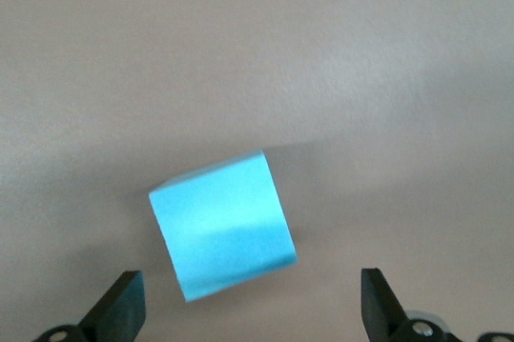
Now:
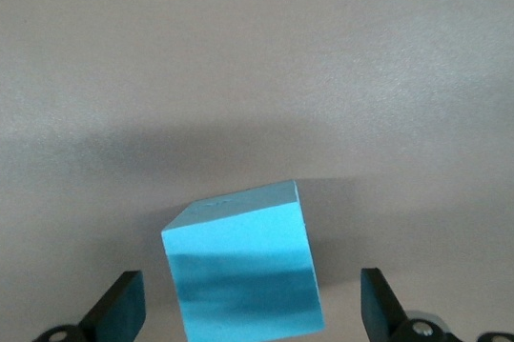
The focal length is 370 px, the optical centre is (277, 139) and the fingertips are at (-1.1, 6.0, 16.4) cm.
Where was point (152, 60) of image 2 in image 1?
[121, 54]
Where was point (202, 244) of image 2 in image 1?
[186, 201]
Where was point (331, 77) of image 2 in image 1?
[283, 56]
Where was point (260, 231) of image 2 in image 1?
[236, 186]
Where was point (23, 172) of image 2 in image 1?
[6, 168]
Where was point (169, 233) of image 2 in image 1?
[155, 195]
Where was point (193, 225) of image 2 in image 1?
[176, 185]
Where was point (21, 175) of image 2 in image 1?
[5, 171]
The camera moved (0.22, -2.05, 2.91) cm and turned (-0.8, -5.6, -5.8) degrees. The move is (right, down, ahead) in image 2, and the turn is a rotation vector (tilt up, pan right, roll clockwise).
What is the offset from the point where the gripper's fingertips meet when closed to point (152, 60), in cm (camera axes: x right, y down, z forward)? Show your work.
Match in image 1: (121, 54)
Lens distortion: small
Corrected for the turn = (121, 54) rotated by (0.8, 5.6, 5.8) degrees = (171, 38)
Parallax in y = 38 - 60 = -22 px
Pixels from centre = 38 - 139 = -101 px
Depth = (focal length · move down - pixels from centre · move ahead) / parallax = (370 · (-2.05) - (-101) · 2.91) / (-22) = (-758.5 - (-293.91)) / (-22) = -464.59 / (-22) = 21.1 cm
Right of the camera = (x - centre x) · depth / focal length = (152 - 277) · 21.1 / 370 = -7.1 cm
Down from the camera = (y - centre y) · depth / focal length = (60 - 139) · 21.1 / 370 = -4.5 cm
Offset = (right, down, depth) - fingertips = (-7.1, -4.5, 21.1) - (-1.1, 6.0, 16.4) = (-6.0, -10.5, 4.7) cm
Would closing now pinch that exact spot? no
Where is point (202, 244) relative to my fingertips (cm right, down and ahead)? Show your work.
Match in image 1: (186, 201)
Lens distortion: small
Corrected for the turn = (186, 201) rotated by (0.8, 5.6, 5.8) degrees = (218, 187)
Parallax in y = 187 - 244 = -57 px
Pixels from centre = 187 - 139 = 48 px
Depth = (focal length · move down - pixels from centre · move ahead) / parallax = (370 · (-2.05) - 48 · 2.91) / (-57) = (-758.5 - 139.68) / (-57) = -898.18 / (-57) = 15.8 cm
Right of the camera = (x - centre x) · depth / focal length = (202 - 277) · 15.8 / 370 = -3.2 cm
Down from the camera = (y - centre y) · depth / focal length = (244 - 139) · 15.8 / 370 = 4.5 cm
Offset = (right, down, depth) - fingertips = (-3.2, 4.5, 15.8) - (-1.1, 6.0, 16.4) = (-2.1, -1.5, -0.6) cm
Would closing now pinch that exact spot? maybe
